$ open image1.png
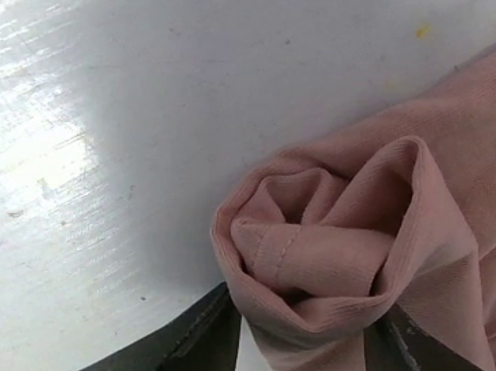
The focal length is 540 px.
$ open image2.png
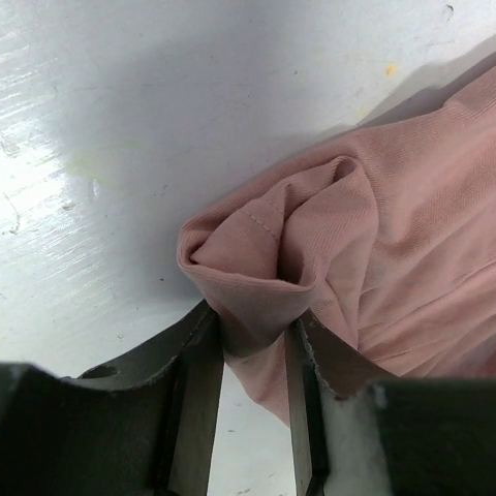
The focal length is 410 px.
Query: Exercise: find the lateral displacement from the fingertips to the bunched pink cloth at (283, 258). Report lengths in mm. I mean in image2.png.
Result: Right: 10 mm.
